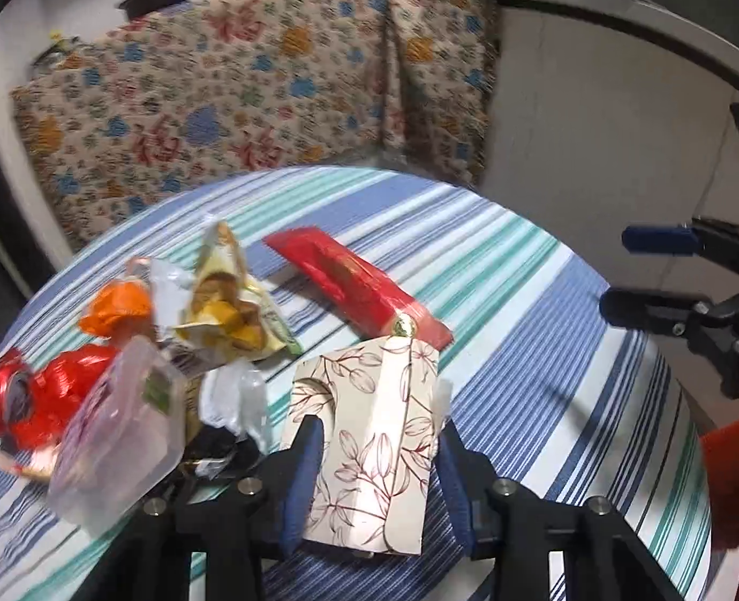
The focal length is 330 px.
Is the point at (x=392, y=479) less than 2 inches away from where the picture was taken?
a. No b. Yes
a
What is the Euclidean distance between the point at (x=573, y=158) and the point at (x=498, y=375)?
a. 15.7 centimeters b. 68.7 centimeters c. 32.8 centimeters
b
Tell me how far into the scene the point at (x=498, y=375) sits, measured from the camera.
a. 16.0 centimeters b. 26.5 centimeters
a
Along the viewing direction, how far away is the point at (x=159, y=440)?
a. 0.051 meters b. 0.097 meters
b
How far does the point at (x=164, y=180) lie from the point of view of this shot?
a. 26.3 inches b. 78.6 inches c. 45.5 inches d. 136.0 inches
a
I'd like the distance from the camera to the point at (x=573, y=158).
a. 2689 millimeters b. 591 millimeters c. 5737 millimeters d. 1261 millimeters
b
